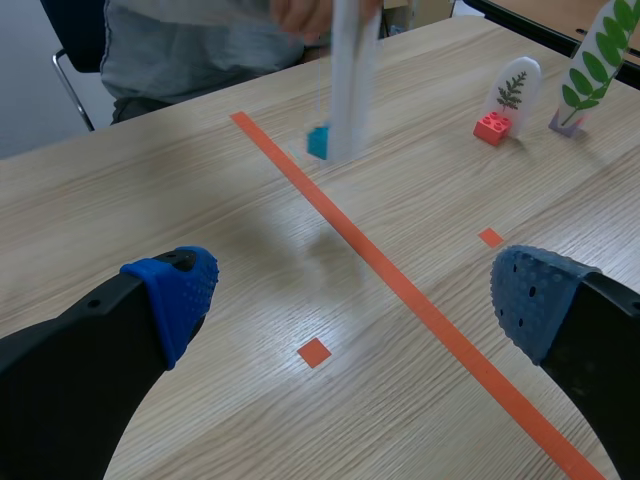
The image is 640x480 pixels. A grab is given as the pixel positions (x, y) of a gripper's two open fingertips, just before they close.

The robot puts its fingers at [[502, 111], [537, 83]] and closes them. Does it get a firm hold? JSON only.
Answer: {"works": true}

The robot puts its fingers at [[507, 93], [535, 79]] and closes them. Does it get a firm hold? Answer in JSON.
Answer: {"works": true}

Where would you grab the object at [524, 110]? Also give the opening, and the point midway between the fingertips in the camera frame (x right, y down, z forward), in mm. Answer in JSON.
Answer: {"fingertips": [[488, 71], [549, 99]], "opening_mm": 81, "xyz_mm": [232, -195, 464]}

